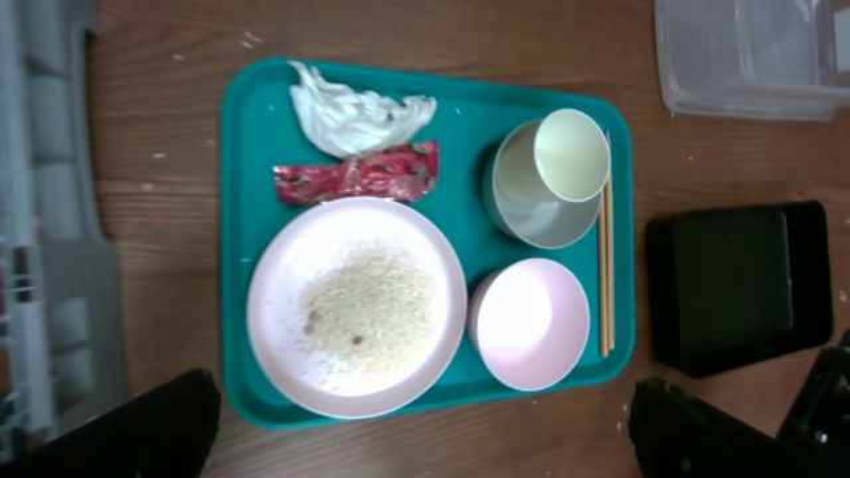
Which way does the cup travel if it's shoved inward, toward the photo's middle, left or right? left
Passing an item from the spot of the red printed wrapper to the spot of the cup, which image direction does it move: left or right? right
